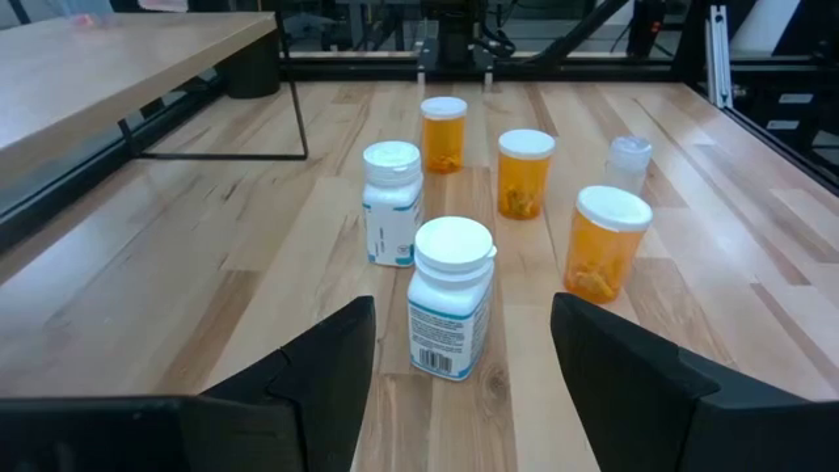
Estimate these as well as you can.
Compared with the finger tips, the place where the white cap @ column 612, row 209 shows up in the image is higher.
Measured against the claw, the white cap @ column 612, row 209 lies right.
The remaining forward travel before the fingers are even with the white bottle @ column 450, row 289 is 0.091 m.
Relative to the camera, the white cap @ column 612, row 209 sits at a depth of 0.257 m.
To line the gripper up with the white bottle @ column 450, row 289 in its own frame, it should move 0.003 m right and 0.038 m down.
